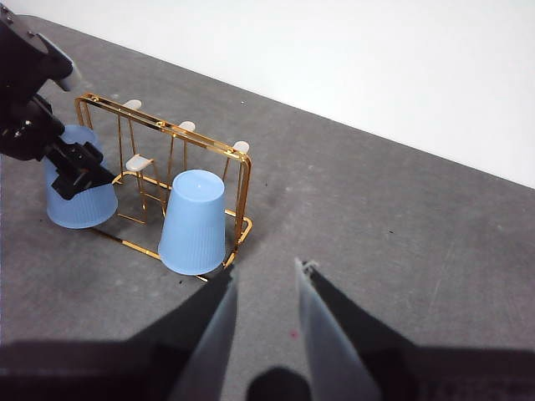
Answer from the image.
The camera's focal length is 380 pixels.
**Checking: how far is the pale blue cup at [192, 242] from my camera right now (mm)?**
413 millimetres.

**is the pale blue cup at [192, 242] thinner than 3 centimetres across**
No.

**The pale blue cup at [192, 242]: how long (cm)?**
12.2 centimetres.

